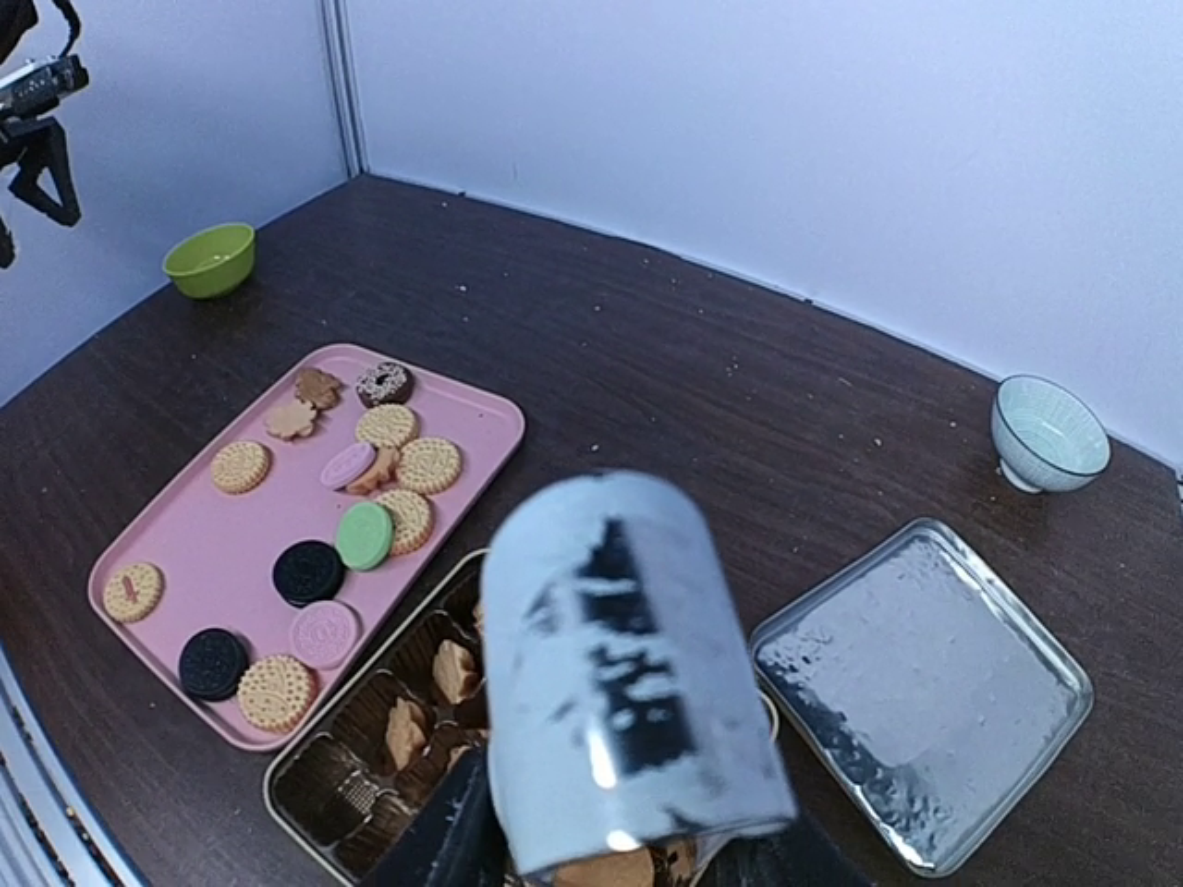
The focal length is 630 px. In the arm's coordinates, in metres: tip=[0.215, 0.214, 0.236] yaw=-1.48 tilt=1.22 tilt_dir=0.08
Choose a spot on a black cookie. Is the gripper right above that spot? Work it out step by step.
Black cookie: at (211, 666)
Spot straight below the gripper: (610, 774)
Error right in the picture: about -0.230 m
Error up in the picture: about 0.099 m
Picture right, in the arm's axes = (cos(yaw), sin(yaw)) = (cos(-1.48), sin(-1.48)) = (0.091, -0.996)
Picture up, in the arm's axes = (-sin(yaw), cos(yaw)) = (0.996, 0.091)
Move = error right * picture right + error up * picture up = -0.230 * (0.091, -0.996) + 0.099 * (0.996, 0.091) = (0.078, 0.238) m
Target = tip + move = (0.215, 0.214) + (0.078, 0.238) = (0.293, 0.452) m
Distance to move = sqrt(0.078^2 + 0.238^2) = 0.250 m
Lined up (within 0.02 m)? 0.250 >= 0.02, so no
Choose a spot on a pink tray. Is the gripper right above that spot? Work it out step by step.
Pink tray: at (215, 544)
Spot straight below the gripper: (610, 774)
Error right in the picture: about -0.268 m
Error up in the picture: about 0.194 m
Picture right, in the arm's axes = (cos(yaw), sin(yaw)) = (cos(-1.48), sin(-1.48)) = (0.091, -0.996)
Picture up, in the arm's axes = (-sin(yaw), cos(yaw)) = (0.996, 0.091)
Move = error right * picture right + error up * picture up = -0.268 * (0.091, -0.996) + 0.194 * (0.996, 0.091) = (0.169, 0.285) m
Target = tip + move = (0.215, 0.214) + (0.169, 0.285) = (0.384, 0.499) m
Distance to move = sqrt(0.169^2 + 0.285^2) = 0.331 m
Lined up (within 0.02 m)? 0.331 >= 0.02, so no
